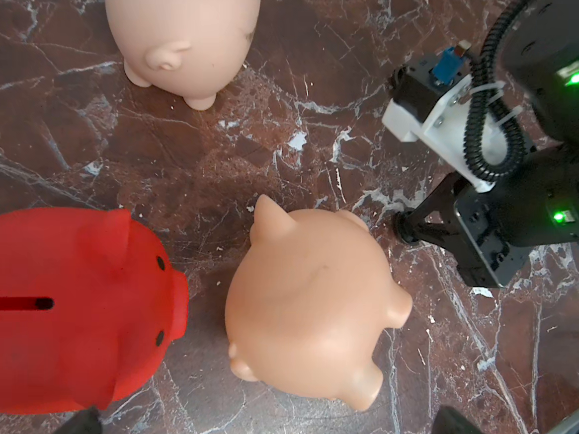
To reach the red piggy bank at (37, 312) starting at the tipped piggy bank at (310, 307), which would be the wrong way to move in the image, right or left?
Right.
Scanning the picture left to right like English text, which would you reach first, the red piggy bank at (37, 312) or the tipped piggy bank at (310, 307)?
The red piggy bank.
